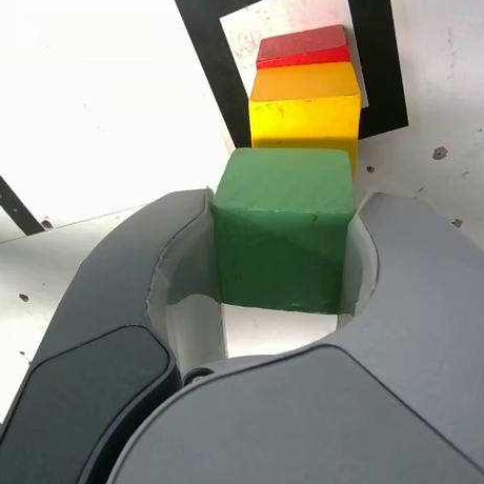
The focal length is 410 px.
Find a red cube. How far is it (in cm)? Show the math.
Pixel: (303, 47)
Endpoints: (258, 50), (348, 42)
Size in pixels = √((348 − 258)² + (50 − 42)²) = 90 px
Real size ≈ 4.2 cm
Depth = focal length × real size ÷ size in pixels = 410 × 4.2 ÷ 90 = 19.1 cm
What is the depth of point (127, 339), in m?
0.073
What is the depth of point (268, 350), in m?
0.374
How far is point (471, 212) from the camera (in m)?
0.255
